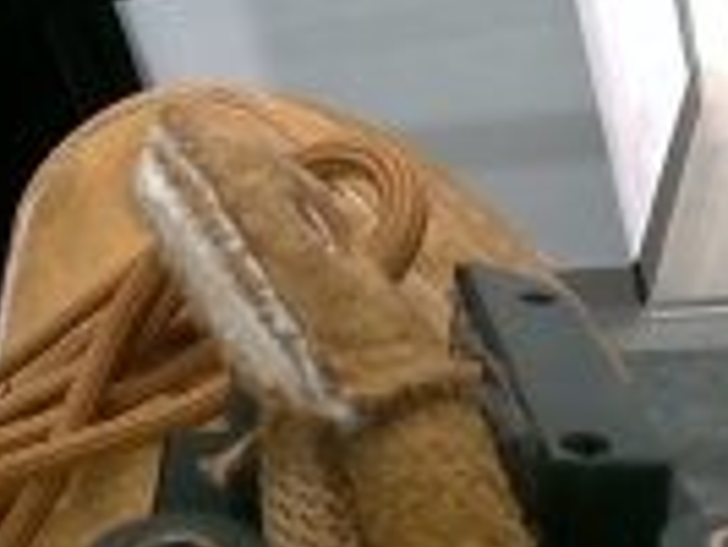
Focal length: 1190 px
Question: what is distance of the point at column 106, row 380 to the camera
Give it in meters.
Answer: approximately 0.17 m

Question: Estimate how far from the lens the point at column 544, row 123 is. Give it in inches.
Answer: approximately 71 in

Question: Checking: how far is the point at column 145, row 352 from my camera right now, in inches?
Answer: approximately 7 in

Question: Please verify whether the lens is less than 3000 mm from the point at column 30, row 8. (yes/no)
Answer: yes

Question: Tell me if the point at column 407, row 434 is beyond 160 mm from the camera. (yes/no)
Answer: no

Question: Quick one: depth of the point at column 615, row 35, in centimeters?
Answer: approximately 186 cm

